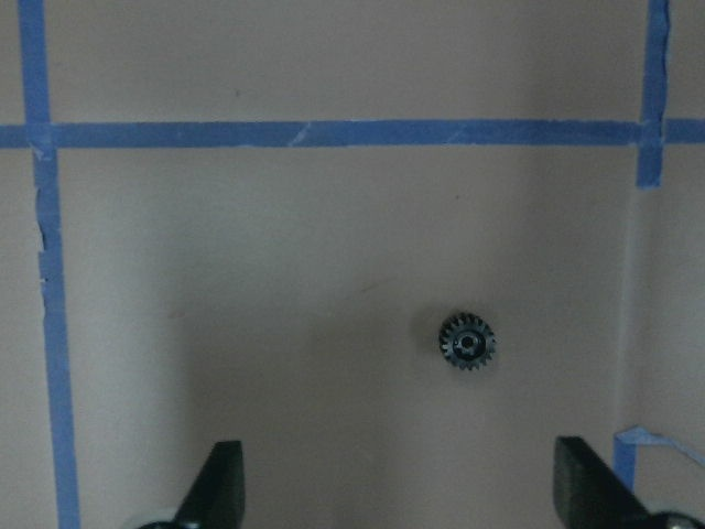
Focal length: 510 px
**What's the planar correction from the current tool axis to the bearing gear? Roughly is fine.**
Adjust 33 millimetres to the right and 22 millimetres up.

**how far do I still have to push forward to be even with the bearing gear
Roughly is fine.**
About 52 millimetres, forward only.

